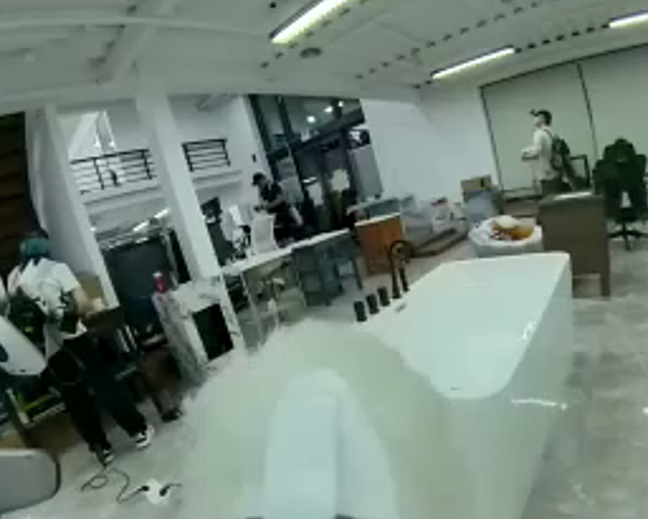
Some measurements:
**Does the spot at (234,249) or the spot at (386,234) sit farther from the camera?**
the spot at (386,234)

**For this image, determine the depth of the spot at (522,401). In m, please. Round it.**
~1.0 m

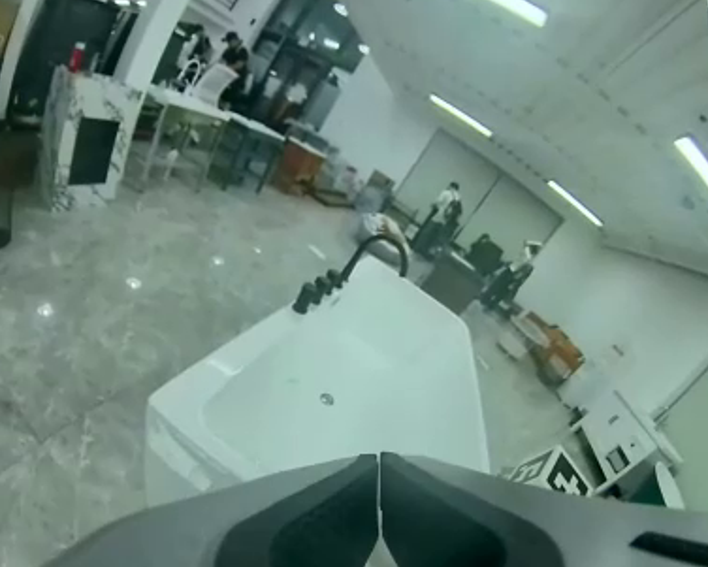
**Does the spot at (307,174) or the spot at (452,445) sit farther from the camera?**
the spot at (307,174)

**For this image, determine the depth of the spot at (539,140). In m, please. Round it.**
~3.8 m

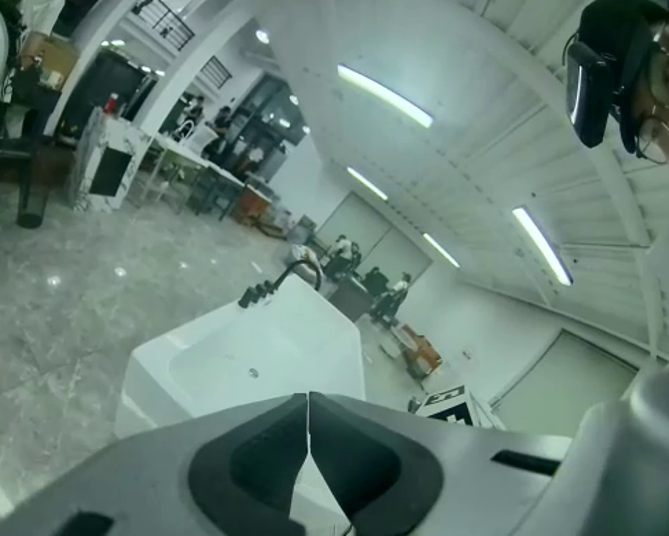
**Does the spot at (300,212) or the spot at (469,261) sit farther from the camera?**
the spot at (300,212)

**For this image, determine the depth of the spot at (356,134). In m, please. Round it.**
~3.8 m

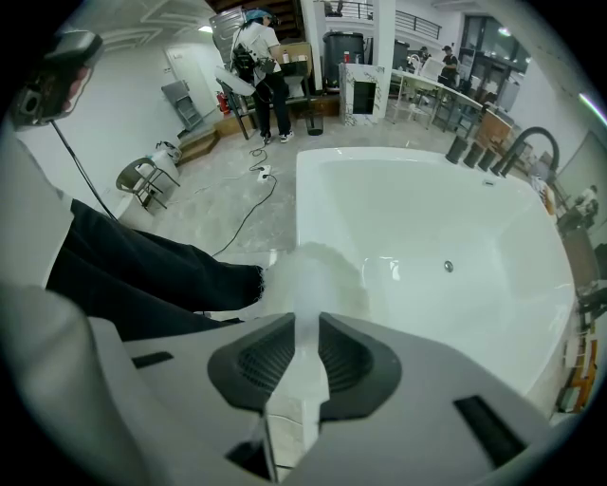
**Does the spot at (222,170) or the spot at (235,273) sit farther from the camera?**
the spot at (222,170)

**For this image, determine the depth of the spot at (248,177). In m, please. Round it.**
~1.2 m

